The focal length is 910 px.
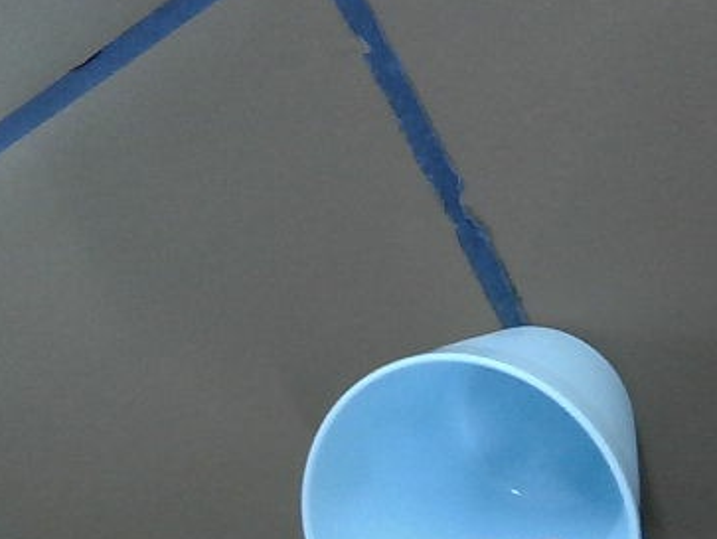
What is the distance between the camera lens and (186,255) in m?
0.320

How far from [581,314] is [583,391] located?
0.202 feet

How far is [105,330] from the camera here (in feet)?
1.107

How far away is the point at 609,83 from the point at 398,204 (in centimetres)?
7.5

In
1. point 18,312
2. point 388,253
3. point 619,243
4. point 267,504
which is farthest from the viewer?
point 18,312

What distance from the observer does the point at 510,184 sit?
0.891 ft

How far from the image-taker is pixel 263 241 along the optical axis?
308 millimetres

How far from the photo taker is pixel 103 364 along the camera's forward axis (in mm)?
340

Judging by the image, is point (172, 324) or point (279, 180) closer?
point (279, 180)

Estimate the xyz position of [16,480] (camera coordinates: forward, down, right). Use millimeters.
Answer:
(363, 79, -128)

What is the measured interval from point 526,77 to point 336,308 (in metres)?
0.096

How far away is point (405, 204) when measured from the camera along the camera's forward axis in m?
0.286

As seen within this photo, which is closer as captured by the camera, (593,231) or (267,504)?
(593,231)

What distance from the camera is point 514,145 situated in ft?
0.884

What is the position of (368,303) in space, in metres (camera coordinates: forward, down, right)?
(0.295, 0.011, 0.003)

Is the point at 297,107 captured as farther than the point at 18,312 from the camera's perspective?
No

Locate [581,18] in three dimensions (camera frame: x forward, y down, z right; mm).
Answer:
(257, -73, 64)

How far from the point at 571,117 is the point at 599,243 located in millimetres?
38

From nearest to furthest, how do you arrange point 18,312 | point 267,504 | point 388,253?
point 388,253
point 267,504
point 18,312

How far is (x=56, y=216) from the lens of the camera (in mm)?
339

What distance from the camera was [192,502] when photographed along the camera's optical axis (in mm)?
332

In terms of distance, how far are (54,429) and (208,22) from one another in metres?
0.161

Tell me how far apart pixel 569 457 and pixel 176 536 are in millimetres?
149
